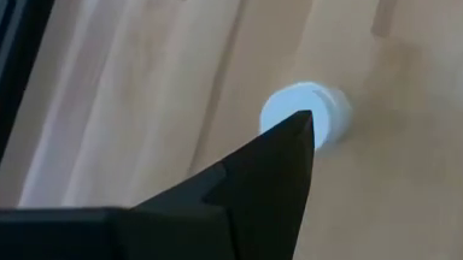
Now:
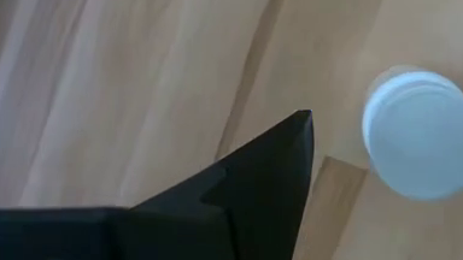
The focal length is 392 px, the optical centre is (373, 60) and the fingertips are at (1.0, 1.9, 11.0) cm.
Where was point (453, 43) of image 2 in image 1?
[349, 66]
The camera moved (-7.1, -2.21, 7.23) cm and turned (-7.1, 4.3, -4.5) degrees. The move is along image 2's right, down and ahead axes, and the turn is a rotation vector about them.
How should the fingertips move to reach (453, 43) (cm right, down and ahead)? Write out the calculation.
In image 1: (349, 66)
Lens distortion: small
Corrected for the turn = (349, 66) rotated by (7.1, -4.3, 4.5) degrees = (321, 14)
Disparity in x = 321 − 453 = -132 px
Pixels from centre = 321 − 373 = -52 px
Depth = (focal length × move right − pixels from centre × move ahead) / disparity = (392 × (-7.1) − (-52) × 7.23) / (-132) = (-2783.2 − (-375.96)) / (-132) = -2407.24 / (-132) = 18.2 cm
Right of the camera = (x − centre x) × depth / focal length = (453 − 373) × 18.2 / 392 = 3.7 cm
Down from the camera = (y − centre y) × depth / focal length = (43 − 60) × 18.2 / 392 = -0.8 cm
From the fingertips = (right, down, depth) − fingertips = (3.7, -0.8, 18.2) − (1.0, 1.9, 11.0) = (2.7, -2.7, 7.2) cm
Between the fingers? no
